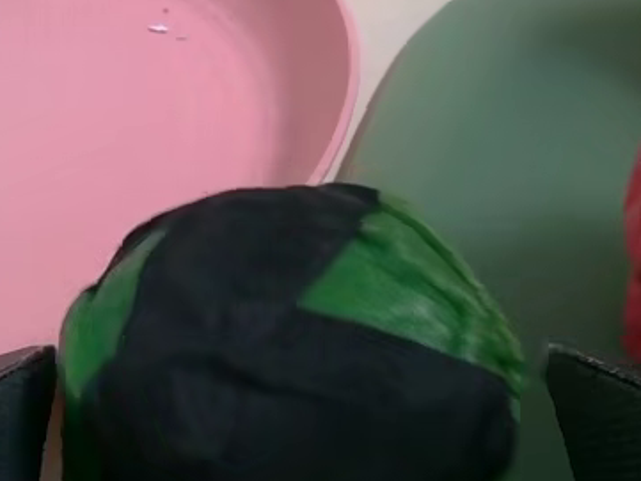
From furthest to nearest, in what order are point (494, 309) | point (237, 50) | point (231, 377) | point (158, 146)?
point (237, 50)
point (158, 146)
point (494, 309)
point (231, 377)

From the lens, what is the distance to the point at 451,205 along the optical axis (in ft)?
0.55

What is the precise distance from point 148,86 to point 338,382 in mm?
141

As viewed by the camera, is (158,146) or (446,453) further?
(158,146)

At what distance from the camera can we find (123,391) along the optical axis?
72 millimetres

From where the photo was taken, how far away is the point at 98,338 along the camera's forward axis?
7.7 centimetres

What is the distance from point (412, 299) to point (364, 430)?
0.66 inches

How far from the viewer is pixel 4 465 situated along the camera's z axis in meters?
0.08

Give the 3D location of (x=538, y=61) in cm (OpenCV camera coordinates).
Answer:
(6.1, -5.0, 21.0)

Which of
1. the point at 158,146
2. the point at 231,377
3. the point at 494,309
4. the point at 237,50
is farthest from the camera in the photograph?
the point at 237,50

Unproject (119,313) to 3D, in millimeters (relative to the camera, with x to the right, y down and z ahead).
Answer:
(-23, 8, 78)

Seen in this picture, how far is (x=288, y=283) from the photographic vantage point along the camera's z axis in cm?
7.7

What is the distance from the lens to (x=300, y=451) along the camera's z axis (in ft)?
0.23

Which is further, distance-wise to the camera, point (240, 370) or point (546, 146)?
point (546, 146)

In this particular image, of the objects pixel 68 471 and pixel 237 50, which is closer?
pixel 68 471

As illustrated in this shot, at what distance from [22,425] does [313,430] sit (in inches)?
1.53

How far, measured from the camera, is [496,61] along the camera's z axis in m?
0.21

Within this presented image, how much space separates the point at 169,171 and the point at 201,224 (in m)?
0.09

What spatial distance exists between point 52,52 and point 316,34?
0.247 ft

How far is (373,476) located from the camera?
7.1 cm

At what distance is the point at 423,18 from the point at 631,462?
16.8 centimetres

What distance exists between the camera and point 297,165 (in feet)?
0.55

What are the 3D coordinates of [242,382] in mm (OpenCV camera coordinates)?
(-8, 15, 70)
